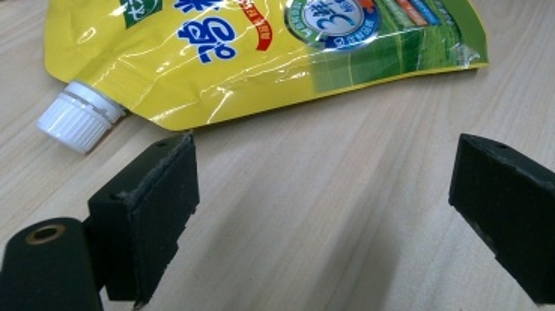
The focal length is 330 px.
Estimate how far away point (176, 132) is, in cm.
13.8
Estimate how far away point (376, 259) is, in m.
0.119
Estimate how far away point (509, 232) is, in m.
0.074
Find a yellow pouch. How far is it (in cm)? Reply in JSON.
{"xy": [208, 36], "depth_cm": 13.6}
